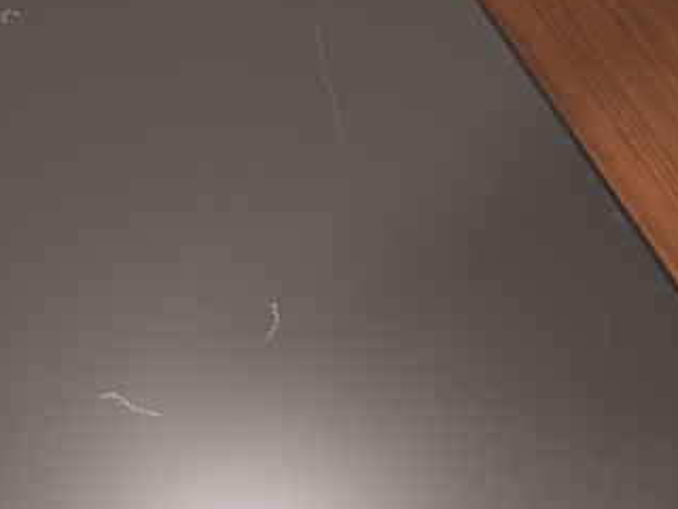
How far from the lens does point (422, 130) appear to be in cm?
20.6

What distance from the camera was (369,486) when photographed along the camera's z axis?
188 mm

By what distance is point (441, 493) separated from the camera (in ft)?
0.615

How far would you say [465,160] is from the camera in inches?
8.04

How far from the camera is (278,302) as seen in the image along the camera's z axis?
19.8cm

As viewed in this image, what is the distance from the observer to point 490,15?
0.700ft

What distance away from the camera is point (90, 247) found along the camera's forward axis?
0.203 meters

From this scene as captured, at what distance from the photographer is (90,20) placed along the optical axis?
0.707 feet

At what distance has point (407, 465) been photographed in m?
0.189
